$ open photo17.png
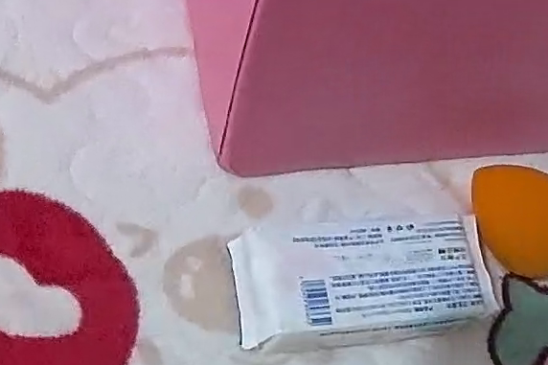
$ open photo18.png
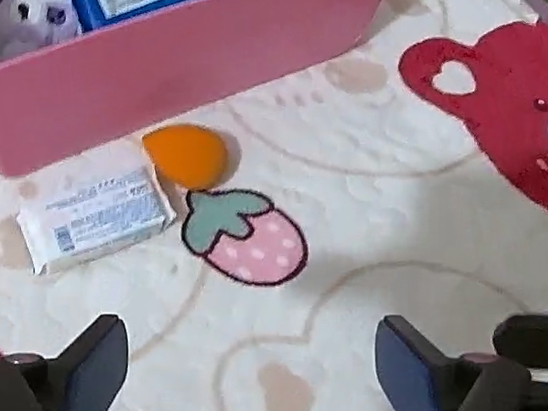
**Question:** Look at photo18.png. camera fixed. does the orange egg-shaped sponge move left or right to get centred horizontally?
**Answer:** right

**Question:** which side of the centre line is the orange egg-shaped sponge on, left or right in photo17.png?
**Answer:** right

